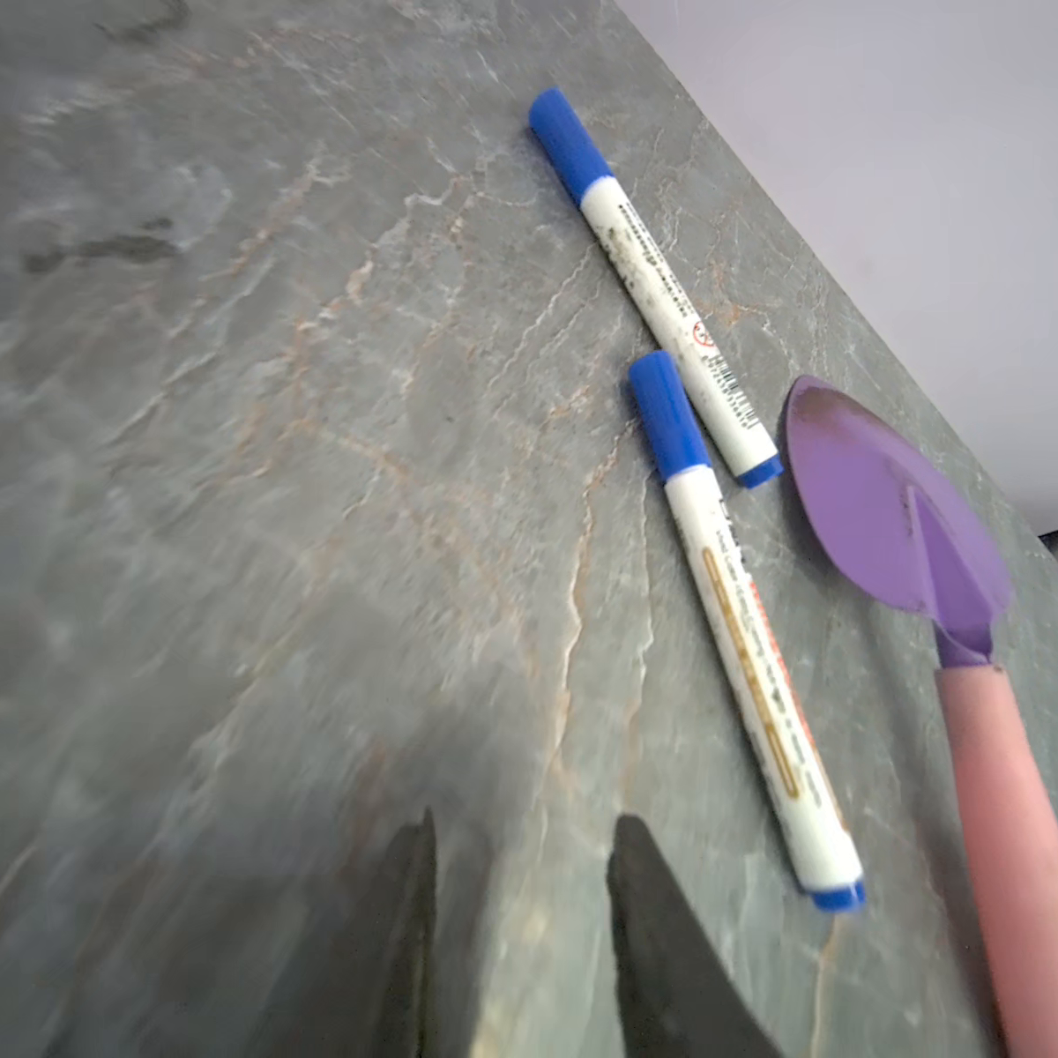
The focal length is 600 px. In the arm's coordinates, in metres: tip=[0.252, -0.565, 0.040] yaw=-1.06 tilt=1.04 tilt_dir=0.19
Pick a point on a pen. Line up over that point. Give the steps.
Pen: pixel (794, 777)
Going straight down, the gripper lands at: (466, 864)
Error right in the picture ≈ 0.079 m
Error up in the picture ≈ 0.016 m
Picture right, in the arm's axes = (cos(yaw), sin(yaw)) = (cos(-1.06), sin(-1.06)) = (0.489, -0.872)
Picture up, in the arm's axes = (-sin(yaw), cos(yaw)) = (0.872, 0.489)
Move = error right × picture right + error up × picture up = 0.079 × (0.489, -0.872) + 0.016 × (0.872, 0.489) = (0.053, -0.061) m
Goal = tip + move = (0.252, -0.565) + (0.053, -0.061) = (0.305, -0.626) m
Distance to move = √(0.053² + (-0.061)²) = 0.081 m
Lined up to begin with (within 0.02 m)? 0.081 ≥ 0.02, so no
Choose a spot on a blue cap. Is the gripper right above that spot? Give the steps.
Blue cap: pixel (560, 130)
Going straight down, the gripper lands at: (466, 864)
Error right in the picture ≈ 0.018 m
Error up in the picture ≈ 0.191 m
Picture right, in the arm's axes = (cos(yaw), sin(yaw)) = (cos(-1.06), sin(-1.06)) = (0.489, -0.872)
Picture up, in the arm's axes = (-sin(yaw), cos(yaw)) = (0.872, 0.489)
Move = error right × picture right + error up × picture up = 0.018 × (0.489, -0.872) + 0.191 × (0.872, 0.489) = (0.175, 0.078) m
Goal = tip + move = (0.252, -0.565) + (0.175, 0.078) = (0.427, -0.487) m
Distance to move = √(0.175² + 0.078²) = 0.192 m
Lined up (within 0.02 m)? 0.192 ≥ 0.02, so no
